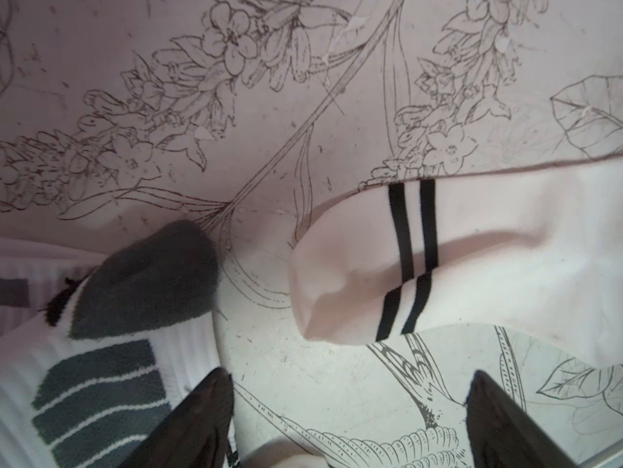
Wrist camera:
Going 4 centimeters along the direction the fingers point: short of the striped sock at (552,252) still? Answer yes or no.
yes

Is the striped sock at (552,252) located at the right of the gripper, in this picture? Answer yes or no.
yes

